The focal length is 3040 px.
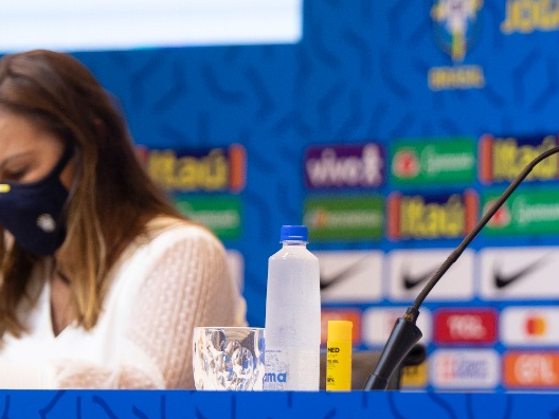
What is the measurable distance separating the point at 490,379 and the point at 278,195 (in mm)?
1018

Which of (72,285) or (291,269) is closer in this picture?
(291,269)

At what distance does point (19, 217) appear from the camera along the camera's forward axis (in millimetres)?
5939

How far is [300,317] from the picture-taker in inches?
176

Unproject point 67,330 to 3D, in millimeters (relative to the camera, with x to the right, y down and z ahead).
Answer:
(-413, 236, 5956)

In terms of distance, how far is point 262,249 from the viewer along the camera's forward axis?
9850 mm

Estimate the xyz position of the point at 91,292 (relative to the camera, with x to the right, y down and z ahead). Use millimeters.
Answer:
(-359, 159, 5852)

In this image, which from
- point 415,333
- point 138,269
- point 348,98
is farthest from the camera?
point 348,98

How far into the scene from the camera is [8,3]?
33.5 feet

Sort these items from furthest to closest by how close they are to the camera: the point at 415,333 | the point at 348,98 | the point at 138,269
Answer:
the point at 348,98
the point at 138,269
the point at 415,333

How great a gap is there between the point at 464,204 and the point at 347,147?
49 centimetres

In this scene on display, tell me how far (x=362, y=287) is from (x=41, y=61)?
11.7 feet

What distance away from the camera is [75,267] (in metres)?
5.93

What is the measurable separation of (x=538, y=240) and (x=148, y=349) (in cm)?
379

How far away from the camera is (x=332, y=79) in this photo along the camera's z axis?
31.9 ft

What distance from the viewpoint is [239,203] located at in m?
9.91

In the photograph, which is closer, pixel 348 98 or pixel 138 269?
pixel 138 269

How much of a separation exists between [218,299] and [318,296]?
131 cm

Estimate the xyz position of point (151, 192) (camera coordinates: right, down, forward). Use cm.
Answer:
(-26, -4, 627)

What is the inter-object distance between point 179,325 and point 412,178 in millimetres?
3916

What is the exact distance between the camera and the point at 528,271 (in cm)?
922

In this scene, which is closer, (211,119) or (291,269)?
(291,269)

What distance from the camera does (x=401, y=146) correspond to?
31.3 ft
